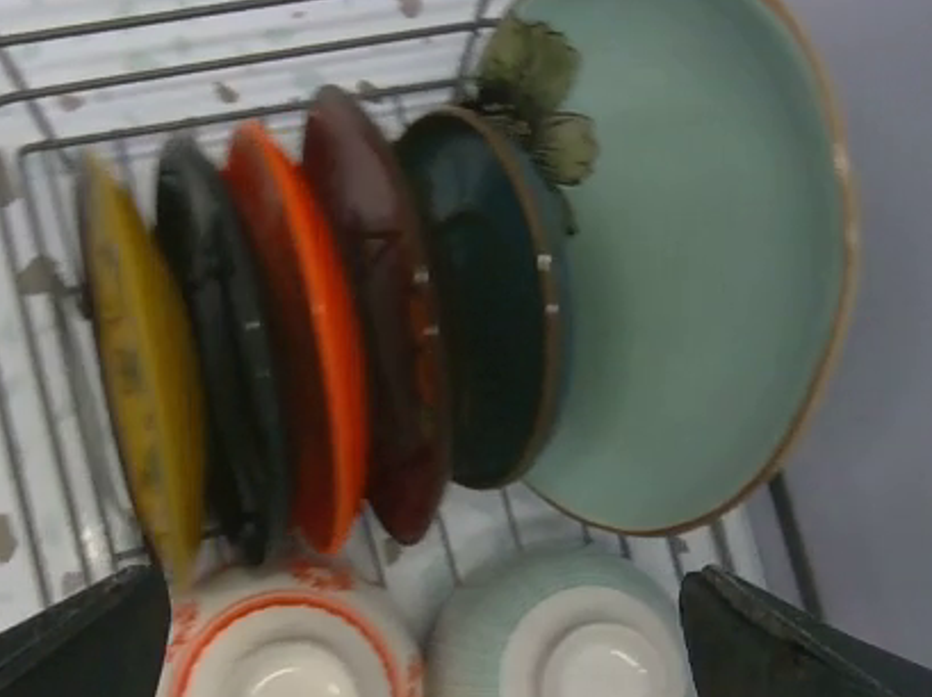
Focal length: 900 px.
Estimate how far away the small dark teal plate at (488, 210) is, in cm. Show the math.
Physical size ≈ 11.8 cm
Opposite edges: (468, 113), (530, 465)
Apparent size = √((530 - 468)² + (465 - 113)²) = 357 px
Distance from the camera = focal length × physical size / apparent size = 900 × 11.8 / 357 = 29.7 cm
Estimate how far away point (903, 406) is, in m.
0.35
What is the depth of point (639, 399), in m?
0.32
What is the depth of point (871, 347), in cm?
36.1
